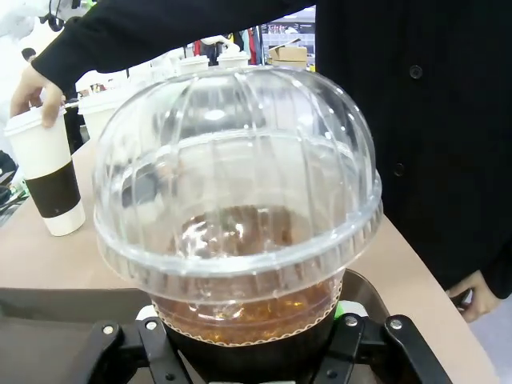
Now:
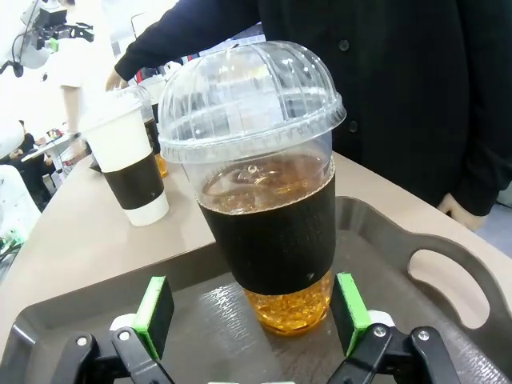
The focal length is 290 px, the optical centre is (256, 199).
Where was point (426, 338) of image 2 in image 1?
on the gripper
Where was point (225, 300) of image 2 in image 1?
hidden
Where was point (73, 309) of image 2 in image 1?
[29, 305]
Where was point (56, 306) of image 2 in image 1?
[15, 297]
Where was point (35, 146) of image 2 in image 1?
[78, 96]
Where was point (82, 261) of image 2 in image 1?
[60, 247]
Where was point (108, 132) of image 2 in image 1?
[104, 121]
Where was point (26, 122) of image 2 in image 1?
hidden
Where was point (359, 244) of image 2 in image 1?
hidden
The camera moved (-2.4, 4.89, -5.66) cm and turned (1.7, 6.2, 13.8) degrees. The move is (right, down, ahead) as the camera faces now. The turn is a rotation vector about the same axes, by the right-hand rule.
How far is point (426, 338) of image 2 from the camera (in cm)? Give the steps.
Same point in image 1: it moves with the camera, so can't triangulate
Estimated depth ≈ 8.1 cm
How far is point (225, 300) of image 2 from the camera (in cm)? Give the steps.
Same point in image 1: hidden, so can't triangulate
Estimated depth ≈ 23.2 cm
